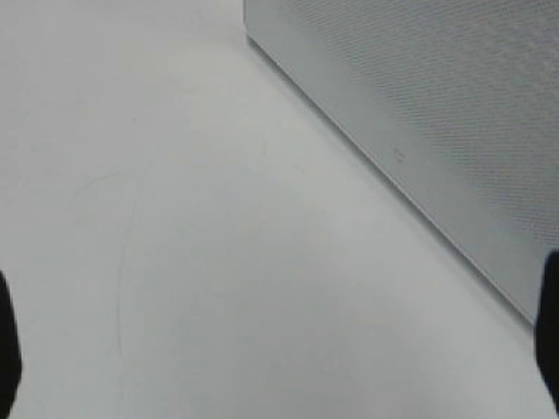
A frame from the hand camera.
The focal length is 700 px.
Question: How far does the camera sit from the microwave at x=511, y=75? Reply in plain English.
Answer: Approximately 32.9 cm.

Question: Left or right of the claw is the microwave at x=511, y=75? Reply in plain English.
Answer: For the microwave at x=511, y=75, it's right.

